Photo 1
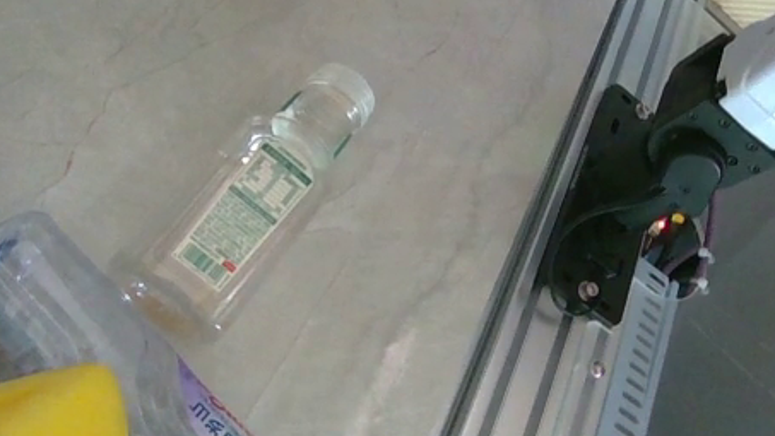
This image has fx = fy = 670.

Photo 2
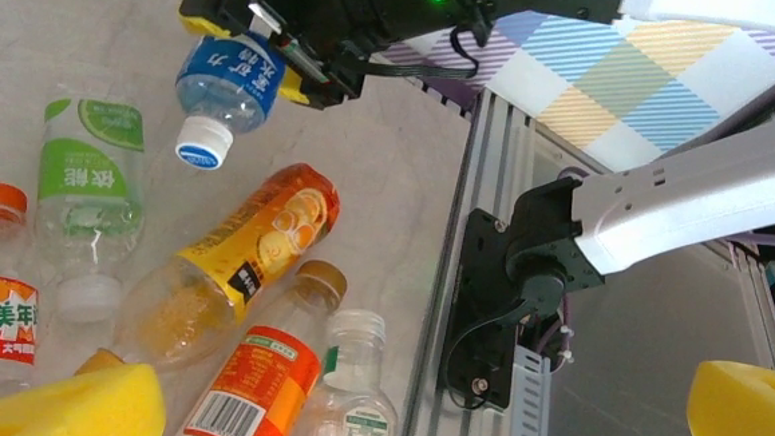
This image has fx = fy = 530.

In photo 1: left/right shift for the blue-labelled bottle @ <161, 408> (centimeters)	left by 12
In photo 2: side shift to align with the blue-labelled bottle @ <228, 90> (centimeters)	left by 12
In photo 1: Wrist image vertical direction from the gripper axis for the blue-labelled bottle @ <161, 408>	down
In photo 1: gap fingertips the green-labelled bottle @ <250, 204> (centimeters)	23
